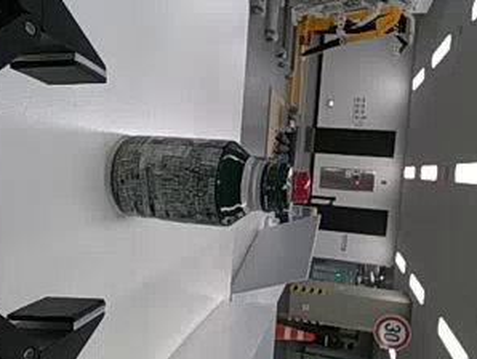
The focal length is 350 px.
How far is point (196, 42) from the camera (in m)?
0.414
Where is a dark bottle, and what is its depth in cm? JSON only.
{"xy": [189, 180], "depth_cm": 24.3}
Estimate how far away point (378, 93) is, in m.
10.179
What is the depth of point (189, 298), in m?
0.460
